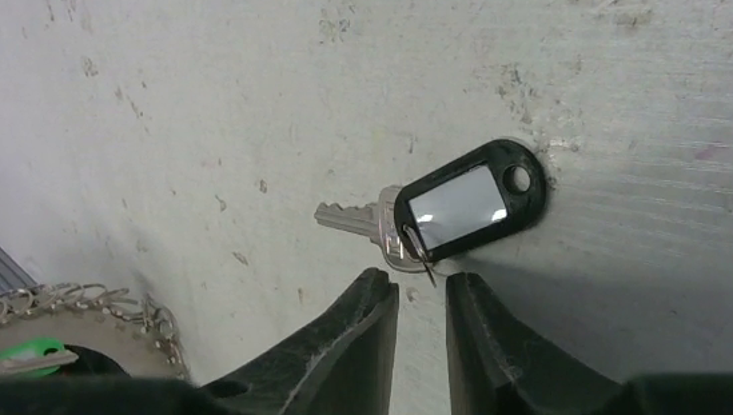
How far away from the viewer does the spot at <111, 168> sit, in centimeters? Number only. 34.1
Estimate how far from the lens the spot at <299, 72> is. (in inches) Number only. 7.3
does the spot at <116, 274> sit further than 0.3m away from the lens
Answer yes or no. Yes
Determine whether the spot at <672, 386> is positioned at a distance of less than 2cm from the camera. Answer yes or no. No
